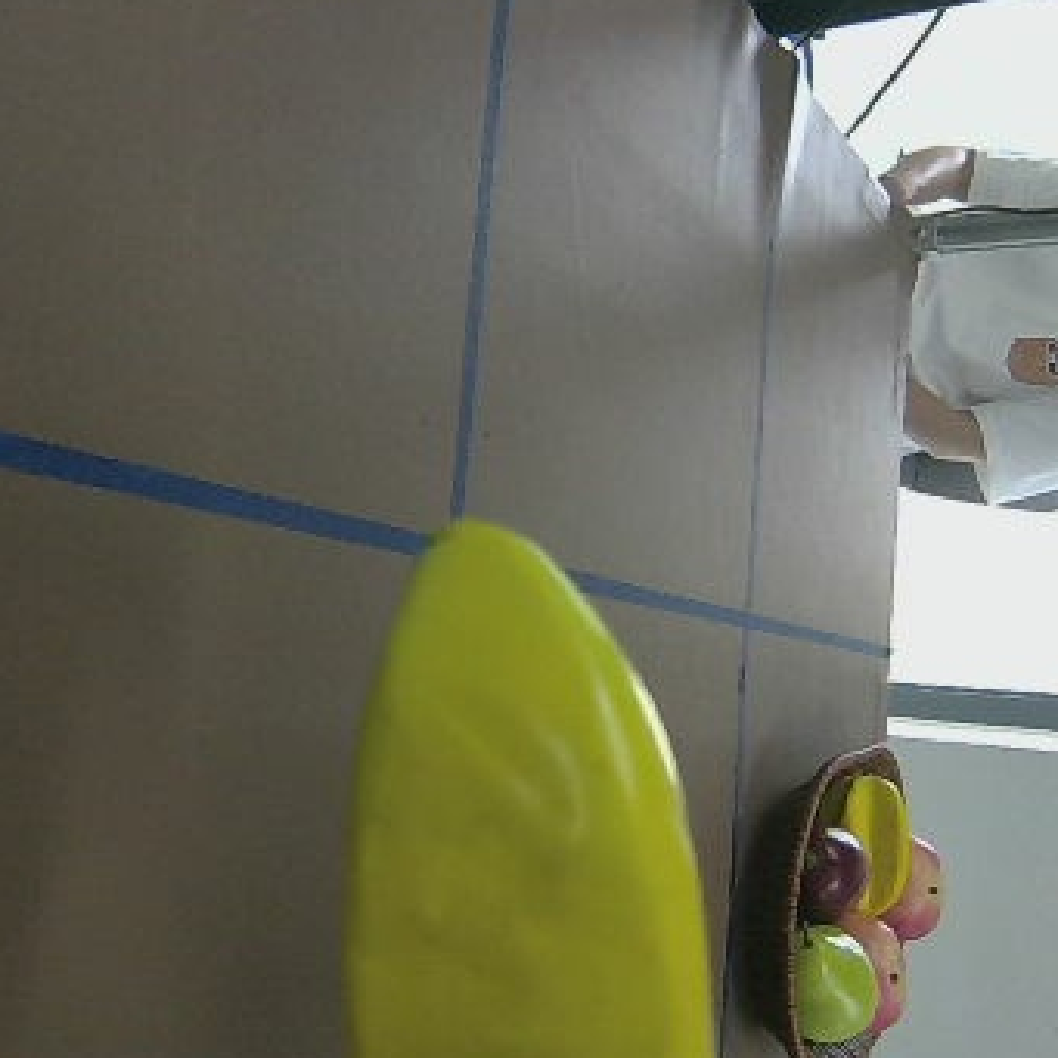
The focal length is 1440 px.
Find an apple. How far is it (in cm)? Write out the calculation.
Position in the image: (833, 860)
Opposite edges: (836, 826), (836, 916)
Apparent size = 916 - 826 = 90 px
Physical size ≈ 5.9 cm
Distance from the camera = focal length · physical size / apparent size = 1440 · 5.9 / 90 = 94.4 cm
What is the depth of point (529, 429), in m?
0.69
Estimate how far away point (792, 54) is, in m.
1.03
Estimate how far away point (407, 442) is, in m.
0.60
